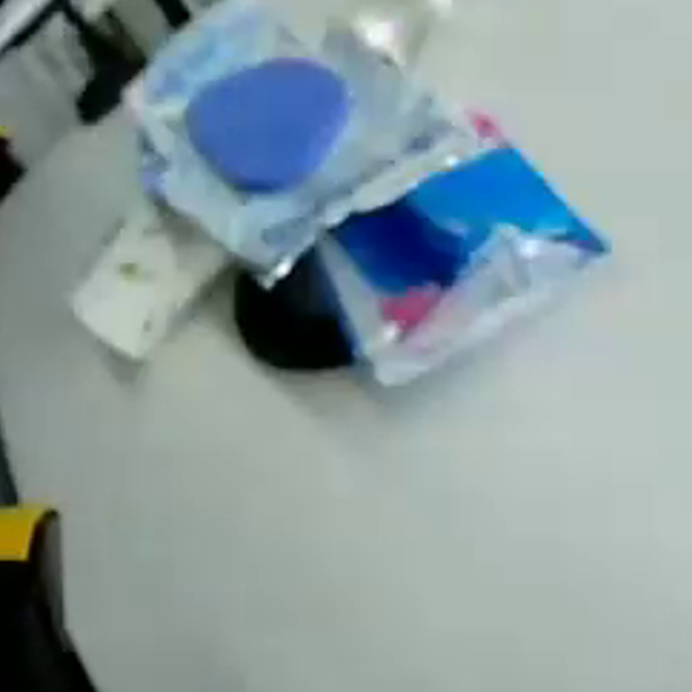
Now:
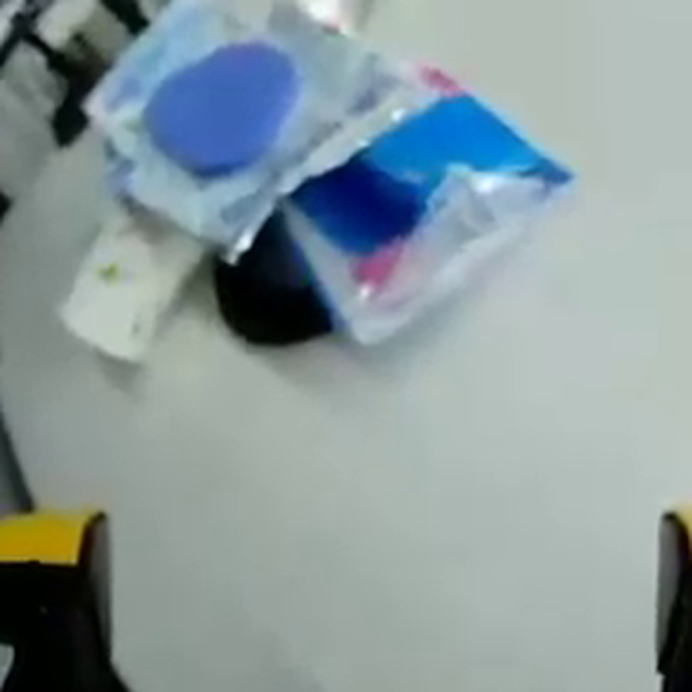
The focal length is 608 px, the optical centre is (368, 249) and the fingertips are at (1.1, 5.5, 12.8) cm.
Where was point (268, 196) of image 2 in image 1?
[311, 225]
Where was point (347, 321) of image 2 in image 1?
[370, 359]
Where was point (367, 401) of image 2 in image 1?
[381, 442]
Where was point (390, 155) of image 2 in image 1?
[436, 201]
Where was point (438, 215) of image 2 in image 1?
[480, 271]
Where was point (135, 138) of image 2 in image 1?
[174, 137]
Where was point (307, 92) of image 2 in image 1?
[356, 120]
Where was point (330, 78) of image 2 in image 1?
[384, 112]
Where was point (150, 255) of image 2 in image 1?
[173, 258]
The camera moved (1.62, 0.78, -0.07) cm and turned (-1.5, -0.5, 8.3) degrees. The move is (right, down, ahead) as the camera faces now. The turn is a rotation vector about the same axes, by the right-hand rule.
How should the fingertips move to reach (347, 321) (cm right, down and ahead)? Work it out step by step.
Same point in image 1: (370, 359)
Lens distortion: small
With the camera's turn undone = (370, 359) rotated by (1.5, 0.5, -8.3) degrees = (390, 341)
Parallax in x = 390 - 347 = 43 px
Pixels from centre = 390 - 368 = 22 px
Depth = (focal length · move right - pixels from centre · move ahead) / parallax = (608 · 1.62 - 22 · (-0.07)) / 43 = (984.96 - (-1.54)) / 43 = 986.5 / 43 = 22.9 cm
Right of the camera = (x - centre x) · depth / focal length = (347 - 368) · 22.9 / 608 = -0.8 cm
Down from the camera = (y - centre y) · depth / focal length = (321 - 249) · 22.9 / 608 = 2.7 cm
From the fingertips = (right, down, depth) - fingertips = (-0.8, 2.7, 22.9) - (1.1, 5.5, 12.8) = (-1.9, -2.8, 10.1) cm
Is that point where the fingertips would close? no
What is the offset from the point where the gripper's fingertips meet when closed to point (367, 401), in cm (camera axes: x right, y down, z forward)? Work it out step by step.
Same point in image 1: (381, 442)
Lens distortion: small
With the camera's turn undone = (381, 442) rotated by (1.5, 0.5, -8.3) degrees = (413, 421)
Parallax in x = 413 - 367 = 46 px
Pixels from centre = 413 - 368 = 45 px
Depth = (focal length · move right - pixels from centre · move ahead) / parallax = (608 · 1.62 - 45 · (-0.07)) / 46 = (984.96 - (-3.15)) / 46 = 988.11 / 46 = 21.5 cm
Right of the camera = (x - centre x) · depth / focal length = (367 - 368) · 21.5 / 608 = 0.0 cm
Down from the camera = (y - centre y) · depth / focal length = (401 - 249) · 21.5 / 608 = 5.4 cm
From the fingertips = (right, down, depth) - fingertips = (0.0, 5.4, 21.5) - (1.1, 5.5, 12.8) = (-1.1, -0.1, 8.7) cm
Is that point where the fingertips would close? no
